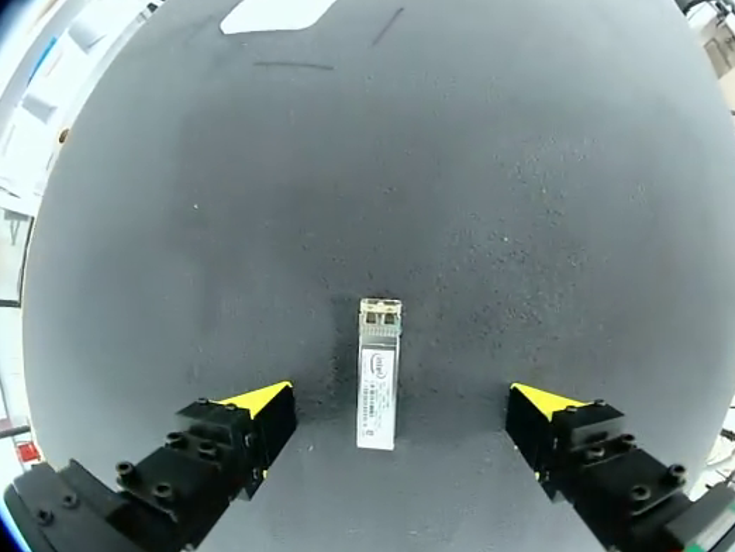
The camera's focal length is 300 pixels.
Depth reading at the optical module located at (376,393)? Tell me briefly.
Around 9.6 centimetres.

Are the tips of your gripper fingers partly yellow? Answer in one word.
Yes

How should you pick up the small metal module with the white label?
Grip it gently by its long sides and avoid touching the openings at its end.

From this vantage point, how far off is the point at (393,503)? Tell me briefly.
Roughly 9.4 centimetres.

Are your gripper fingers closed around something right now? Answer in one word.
No

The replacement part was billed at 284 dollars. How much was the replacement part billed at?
The replacement part was billed at 284 dollars.

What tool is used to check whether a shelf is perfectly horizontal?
A spirit level

